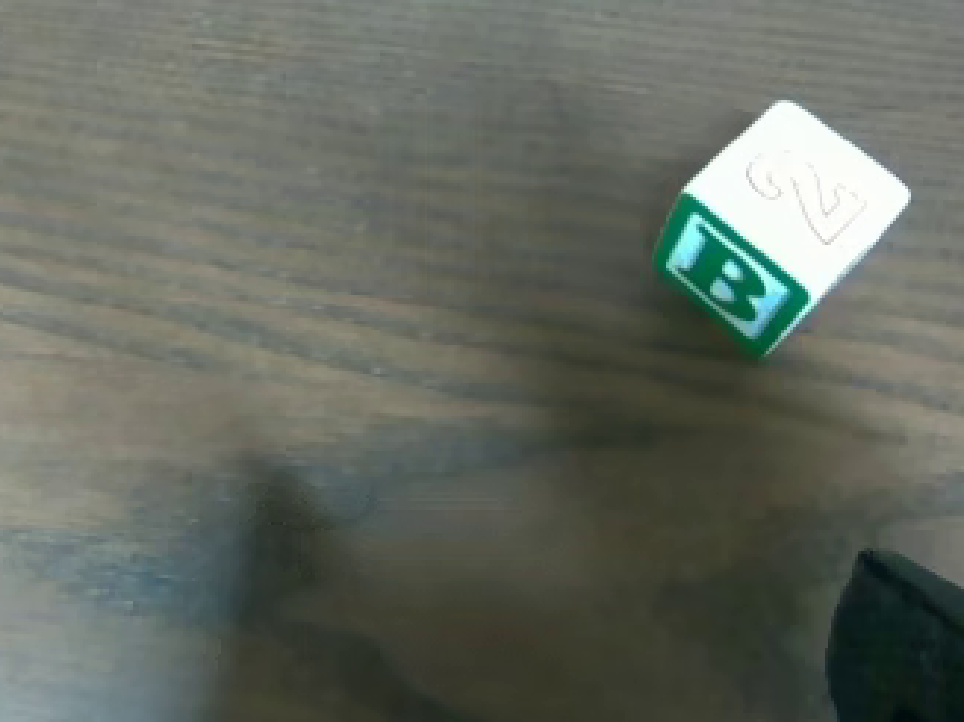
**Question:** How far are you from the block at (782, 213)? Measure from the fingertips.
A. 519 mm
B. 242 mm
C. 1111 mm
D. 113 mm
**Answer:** D

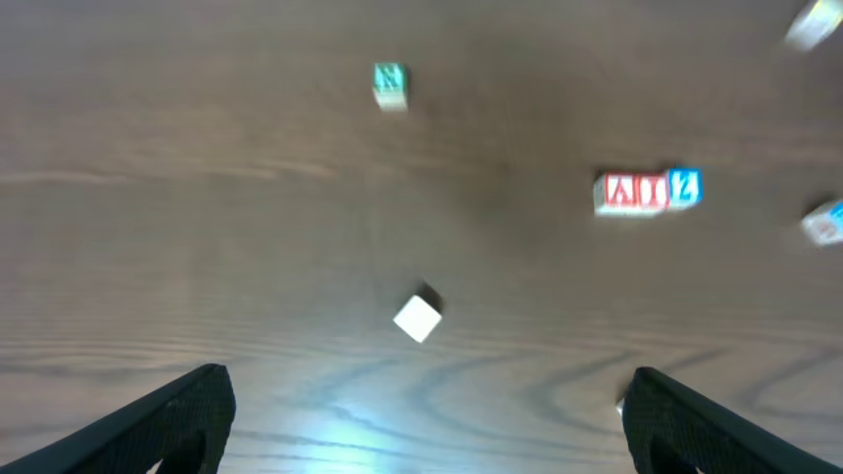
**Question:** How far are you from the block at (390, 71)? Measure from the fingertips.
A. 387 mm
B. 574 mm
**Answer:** A

